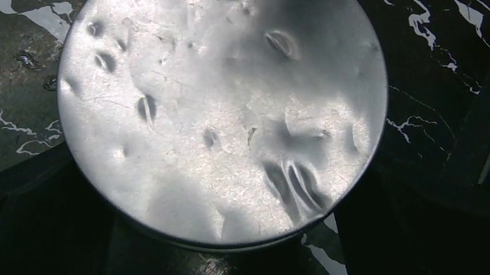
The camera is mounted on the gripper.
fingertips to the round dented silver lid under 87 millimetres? Yes.
